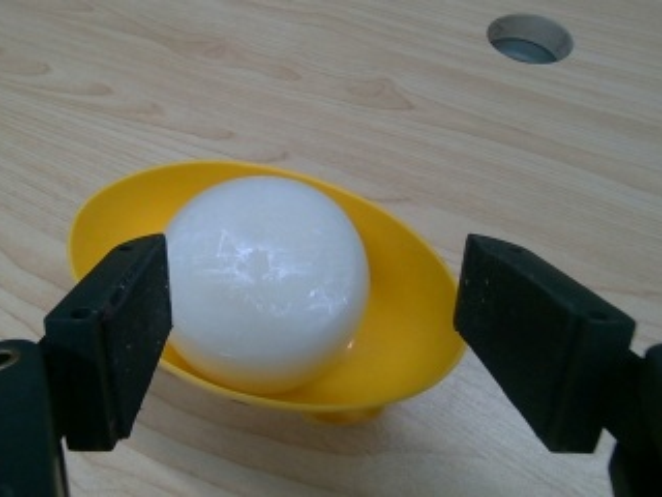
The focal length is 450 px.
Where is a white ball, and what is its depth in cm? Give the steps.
Pixel: (265, 253)
Edges: (262, 176), (275, 391)
Apparent size = sqrt((275 - 262)^2 + (391 - 176)^2) = 215 px
Actual size ≈ 6.5 cm
Distance = focal length * actual size / apparent size = 450 * 6.5 / 215 = 13.6 cm
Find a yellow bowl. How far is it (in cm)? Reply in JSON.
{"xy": [404, 355], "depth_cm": 13.8}
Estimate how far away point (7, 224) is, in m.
0.217
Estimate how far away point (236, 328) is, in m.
0.121
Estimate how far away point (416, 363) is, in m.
0.132
